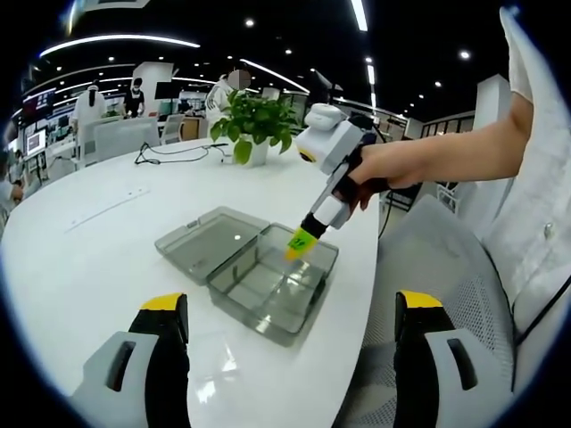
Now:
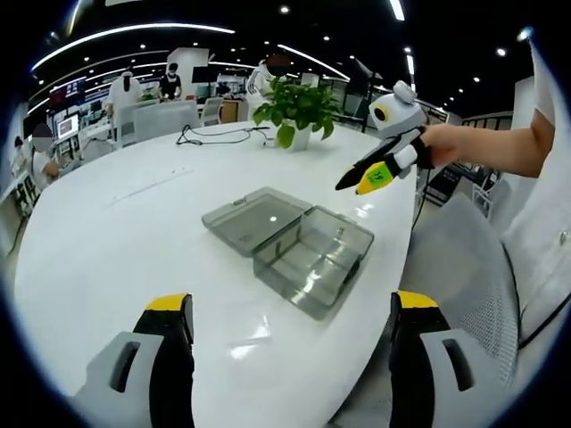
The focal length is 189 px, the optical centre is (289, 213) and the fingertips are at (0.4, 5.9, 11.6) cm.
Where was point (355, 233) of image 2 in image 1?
[317, 248]
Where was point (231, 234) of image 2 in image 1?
[185, 261]
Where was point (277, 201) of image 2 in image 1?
[232, 222]
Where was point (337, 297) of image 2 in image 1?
[305, 320]
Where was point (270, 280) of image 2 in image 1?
[229, 309]
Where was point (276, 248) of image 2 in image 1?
[233, 272]
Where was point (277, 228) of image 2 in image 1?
[232, 251]
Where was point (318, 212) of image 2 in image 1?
[276, 230]
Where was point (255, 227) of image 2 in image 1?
[210, 251]
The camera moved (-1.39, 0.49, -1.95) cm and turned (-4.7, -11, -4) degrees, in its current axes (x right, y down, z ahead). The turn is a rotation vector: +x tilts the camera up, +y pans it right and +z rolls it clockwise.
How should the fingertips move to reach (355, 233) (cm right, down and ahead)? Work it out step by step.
In image 1: (317, 248)
Lens distortion: small
With the camera's turn undone = (317, 248) rotated by (4.7, 11, 4) degrees = (353, 237)
Disparity in y = 237 - 233 = 4 px, too small to triangulate
Depth: about 29.6 cm
Right of the camera: about 10.8 cm
Down from the camera: about 3.3 cm
Offset = (right, down, depth) - fingertips = (10.8, 3.3, 29.6) - (0.4, 5.9, 11.6) = (10.4, -2.6, 18.0) cm
Between the fingers? no
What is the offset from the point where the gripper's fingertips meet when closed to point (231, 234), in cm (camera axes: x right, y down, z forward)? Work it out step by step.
In image 1: (185, 261)
Lens distortion: too large to triangulate
Depth: about 26.5 cm
Right of the camera: about -8.5 cm
Down from the camera: about 3.2 cm
Offset = (right, down, depth) - fingertips = (-8.5, 3.2, 26.5) - (0.4, 5.9, 11.6) = (-8.9, -2.7, 14.9) cm
Between the fingers? no
